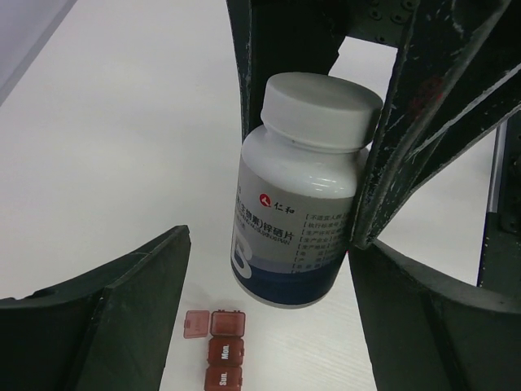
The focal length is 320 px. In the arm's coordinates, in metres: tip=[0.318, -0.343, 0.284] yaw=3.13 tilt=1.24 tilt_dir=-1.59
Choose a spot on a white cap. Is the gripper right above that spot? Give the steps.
White cap: at (319, 110)
Where the gripper would land: (266, 236)
Gap right in the image ≈ 0.014 m
Gap up in the image ≈ 0.019 m
Image right, in the arm's axes = (cos(yaw), sin(yaw)) = (cos(3.13), sin(3.13)) = (-1.000, 0.012)
Image up, in the arm's axes = (-sin(yaw), cos(yaw)) = (-0.012, -1.000)
Move = gap right × image right + gap up × image up = 0.014 × (-1.000, 0.012) + 0.019 × (-0.012, -1.000) = (-0.014, -0.019) m
New position = tip + move = (0.318, -0.343) + (-0.014, -0.019) = (0.304, -0.362) m
Length of the move = √((-0.014)² + (-0.019)²) = 0.024 m
Lined up (within 0.02 m)? 0.024 ≥ 0.02, so no
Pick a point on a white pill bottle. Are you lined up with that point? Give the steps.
White pill bottle: at (299, 169)
Where the gripper would land: (266, 236)
Gap right in the image ≈ 0.009 m
Gap up in the image ≈ 0.007 m
Image right, in the arm's axes = (cos(yaw), sin(yaw)) = (cos(3.13), sin(3.13)) = (-1.000, 0.012)
Image up, in the arm's axes = (-sin(yaw), cos(yaw)) = (-0.012, -1.000)
Move = gap right × image right + gap up × image up = 0.009 × (-1.000, 0.012) + 0.007 × (-0.012, -1.000) = (-0.009, -0.007) m
New position = tip + move = (0.318, -0.343) + (-0.009, -0.007) = (0.309, -0.350) m
Length of the move = √((-0.009)² + (-0.007)²) = 0.011 m
Lined up (within 0.02 m)? 0.011 < 0.02, so yes
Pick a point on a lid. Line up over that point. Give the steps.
Lid: at (198, 319)
Where the gripper would land: (266, 236)
Gap right in the image ≈ -0.073 m
Gap up in the image ≈ -0.038 m
Image right, in the arm's axes = (cos(yaw), sin(yaw)) = (cos(3.13), sin(3.13)) = (-1.000, 0.012)
Image up, in the arm's axes = (-sin(yaw), cos(yaw)) = (-0.012, -1.000)
Move = gap right × image right + gap up × image up = -0.073 × (-1.000, 0.012) + (-0.038) × (-0.012, -1.000) = (0.073, 0.037) m
New position = tip + move = (0.318, -0.343) + (0.073, 0.037) = (0.391, -0.306) m
Length of the move = √(0.073² + 0.037²) = 0.082 m
Already lined up (within 0.02 m)? 0.082 ≥ 0.02, so no
